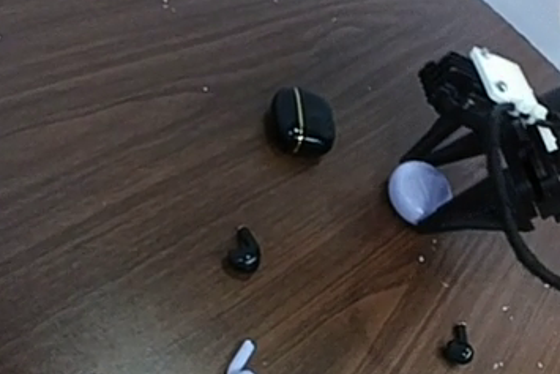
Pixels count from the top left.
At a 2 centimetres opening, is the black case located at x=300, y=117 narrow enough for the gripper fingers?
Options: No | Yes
No

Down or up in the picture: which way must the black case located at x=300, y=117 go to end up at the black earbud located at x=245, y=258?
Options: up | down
down

